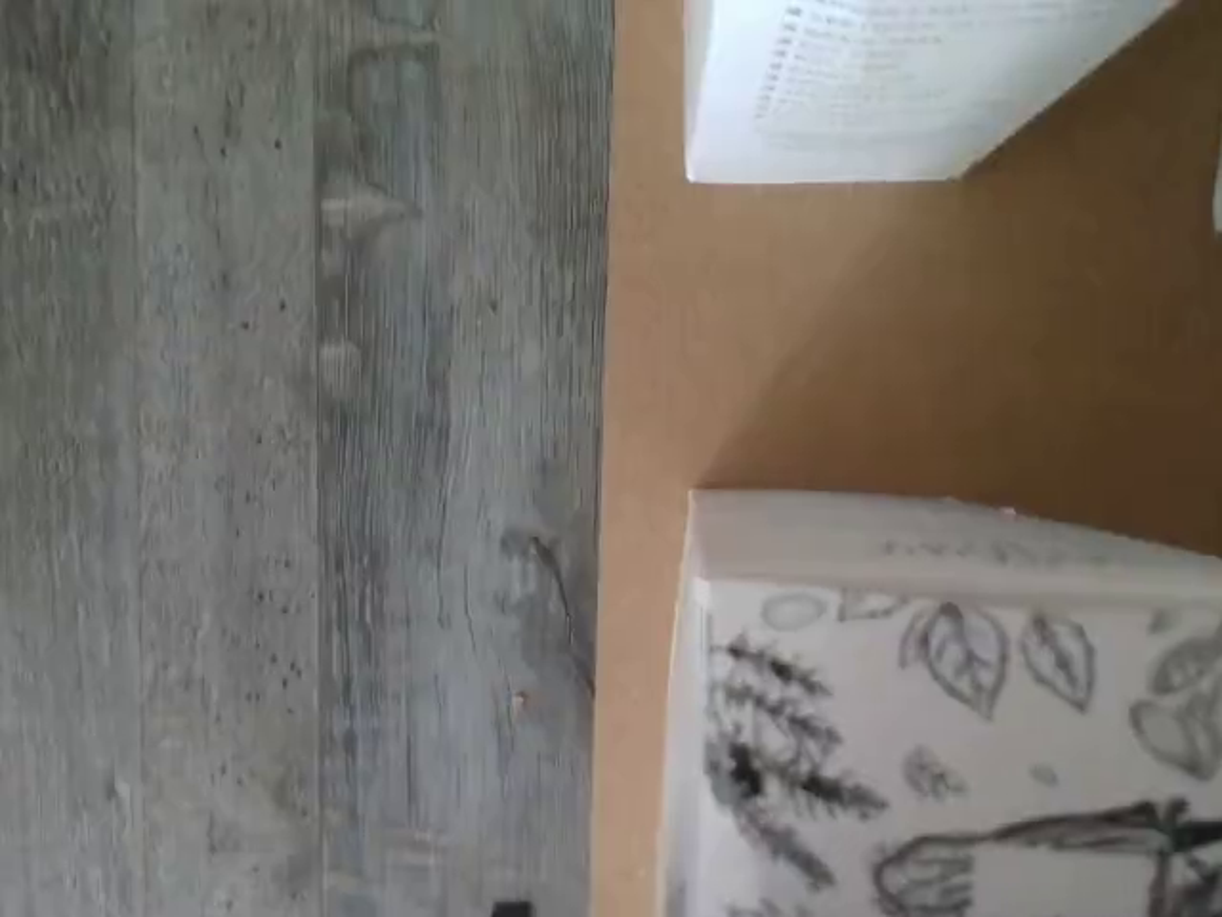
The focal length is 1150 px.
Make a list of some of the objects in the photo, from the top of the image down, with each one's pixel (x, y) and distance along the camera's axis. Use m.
- white box with leaf drawings: [778, 90]; 0.195 m
- brown cardboard sheet: [1039, 331]; 0.280 m
- white box with leaf drawings: [888, 707]; 0.101 m

